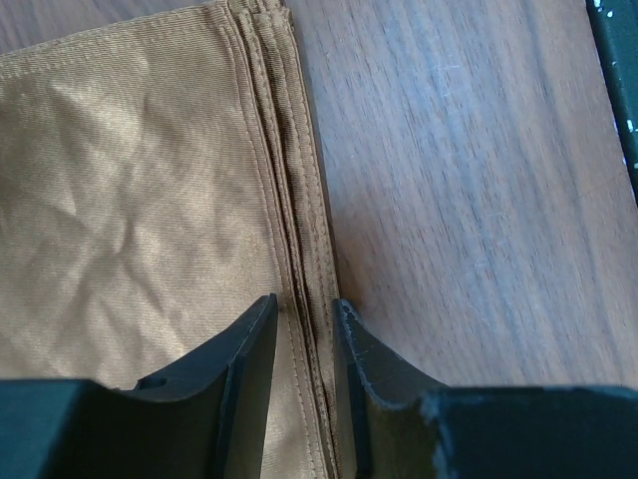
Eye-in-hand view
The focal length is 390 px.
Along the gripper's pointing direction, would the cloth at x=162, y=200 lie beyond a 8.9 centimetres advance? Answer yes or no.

no

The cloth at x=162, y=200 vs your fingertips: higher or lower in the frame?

higher

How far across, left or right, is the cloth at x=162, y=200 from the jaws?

2.2 inches to the left

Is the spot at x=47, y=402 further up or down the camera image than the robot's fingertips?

down

